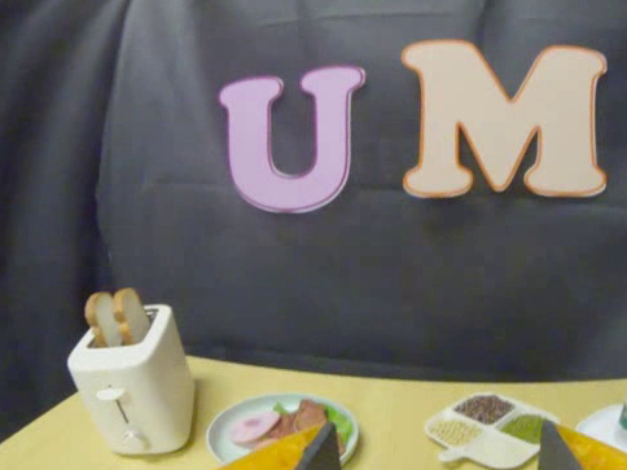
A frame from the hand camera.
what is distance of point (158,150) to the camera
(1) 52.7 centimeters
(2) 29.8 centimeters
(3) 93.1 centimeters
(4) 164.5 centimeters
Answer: 3
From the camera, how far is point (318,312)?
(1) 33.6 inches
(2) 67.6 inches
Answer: 1
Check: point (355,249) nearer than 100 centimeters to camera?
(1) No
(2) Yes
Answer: 2
